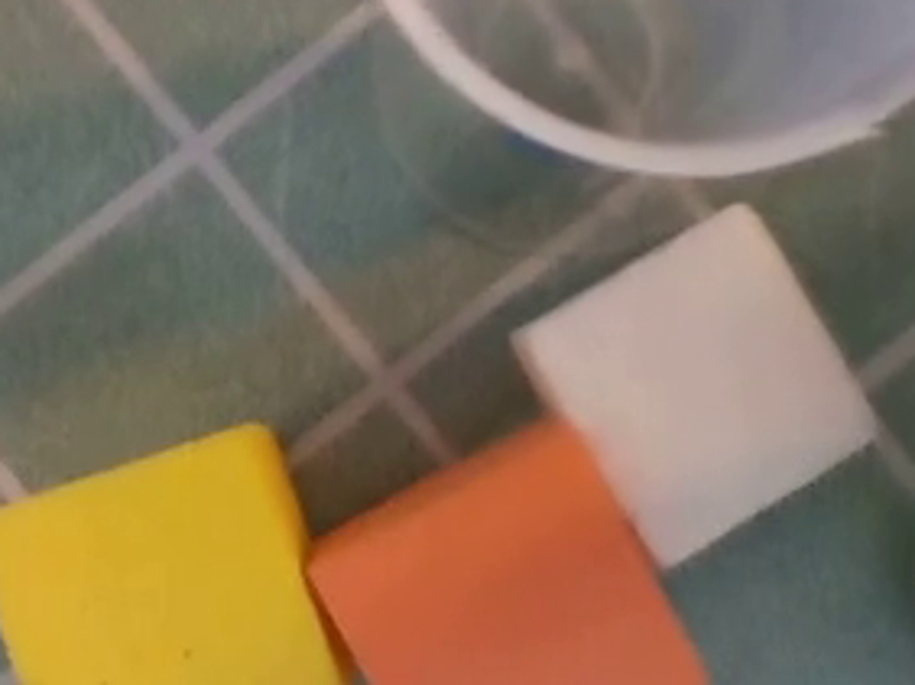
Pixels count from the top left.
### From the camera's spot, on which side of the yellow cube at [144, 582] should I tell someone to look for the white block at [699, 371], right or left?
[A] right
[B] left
A

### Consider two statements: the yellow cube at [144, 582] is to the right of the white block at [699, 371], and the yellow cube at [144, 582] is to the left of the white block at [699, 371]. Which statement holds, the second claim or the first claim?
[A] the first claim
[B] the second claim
B

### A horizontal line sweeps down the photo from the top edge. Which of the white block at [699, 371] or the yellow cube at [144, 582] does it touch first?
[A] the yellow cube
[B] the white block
B

